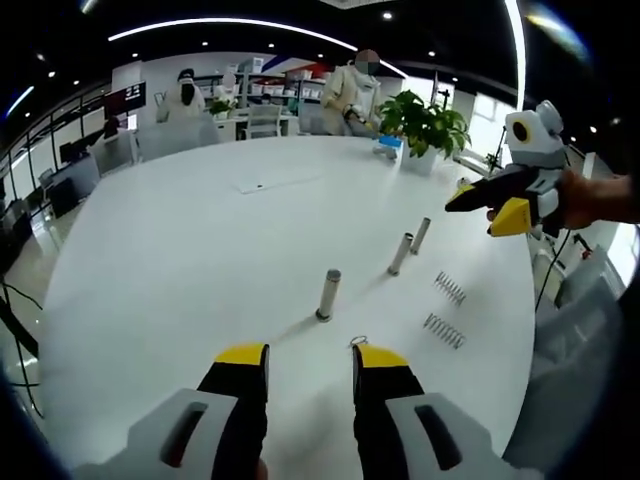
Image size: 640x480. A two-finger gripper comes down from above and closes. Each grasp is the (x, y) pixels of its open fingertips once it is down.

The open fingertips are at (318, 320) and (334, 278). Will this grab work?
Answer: Yes

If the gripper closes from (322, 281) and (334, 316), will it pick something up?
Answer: Yes

